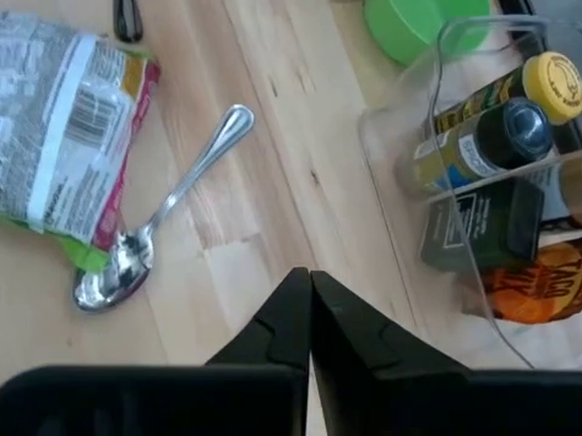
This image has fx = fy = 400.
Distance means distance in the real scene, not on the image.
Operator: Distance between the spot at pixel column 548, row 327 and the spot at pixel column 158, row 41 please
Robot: 0.427 metres
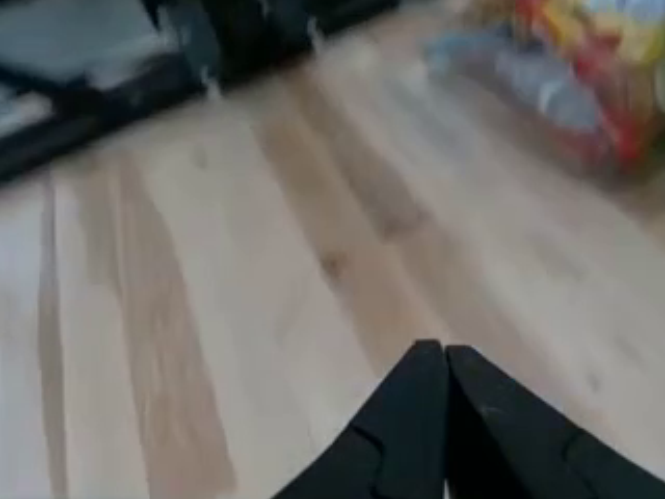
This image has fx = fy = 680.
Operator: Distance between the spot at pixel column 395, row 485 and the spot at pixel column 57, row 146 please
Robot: 0.652 metres
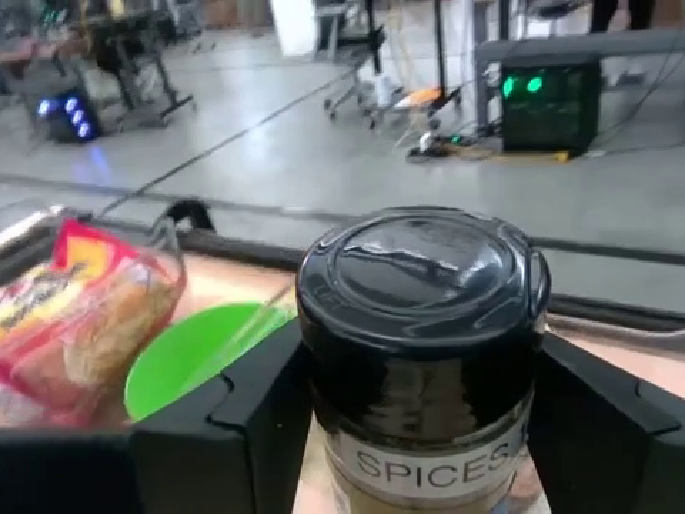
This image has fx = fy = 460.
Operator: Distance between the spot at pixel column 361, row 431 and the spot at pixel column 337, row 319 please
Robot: 0.021 metres
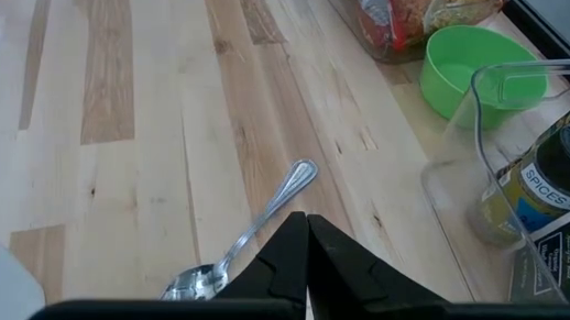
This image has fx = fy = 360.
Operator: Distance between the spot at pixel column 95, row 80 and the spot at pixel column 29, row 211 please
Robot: 0.147 metres
